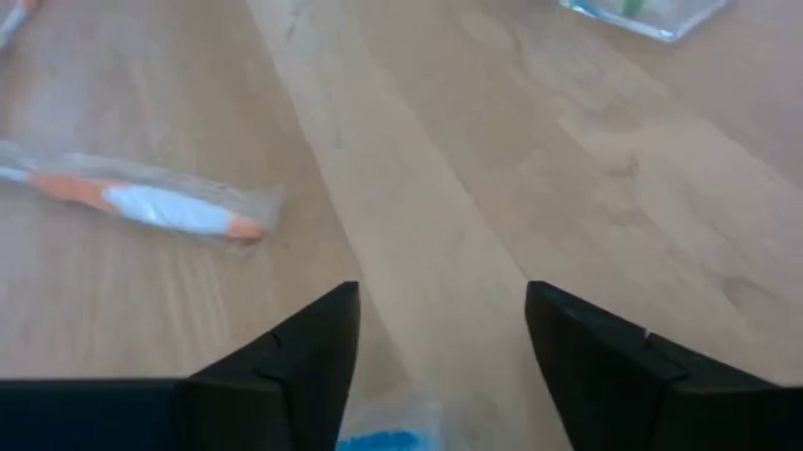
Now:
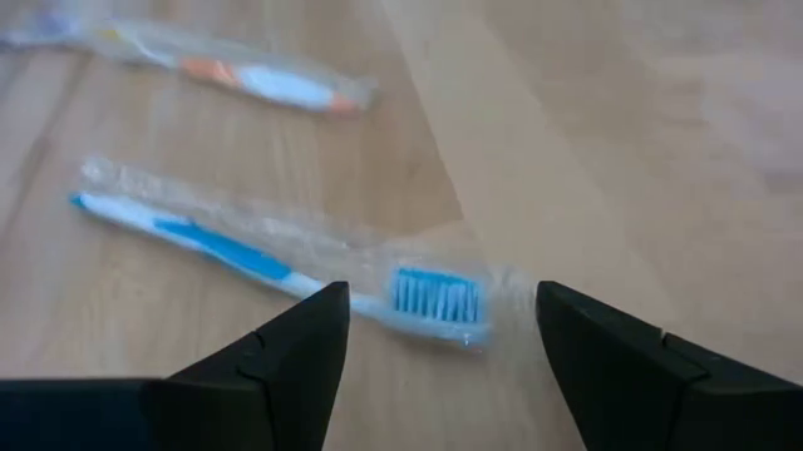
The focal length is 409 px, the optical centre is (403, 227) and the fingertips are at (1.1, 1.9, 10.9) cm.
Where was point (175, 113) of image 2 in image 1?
[35, 247]
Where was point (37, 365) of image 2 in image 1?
out of view
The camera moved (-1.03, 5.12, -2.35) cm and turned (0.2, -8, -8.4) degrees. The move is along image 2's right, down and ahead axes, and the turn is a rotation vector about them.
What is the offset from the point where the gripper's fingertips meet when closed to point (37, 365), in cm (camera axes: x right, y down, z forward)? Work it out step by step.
Same point in image 1: out of view, so can't triangulate
Depth: about 14.1 cm
Right of the camera: about -12.8 cm
Down from the camera: about 4.8 cm
From the fingertips = (right, down, depth) - fingertips = (-12.8, 4.8, 14.1) - (1.1, 1.9, 10.9) = (-13.9, 2.9, 3.2) cm
Between the fingers? no
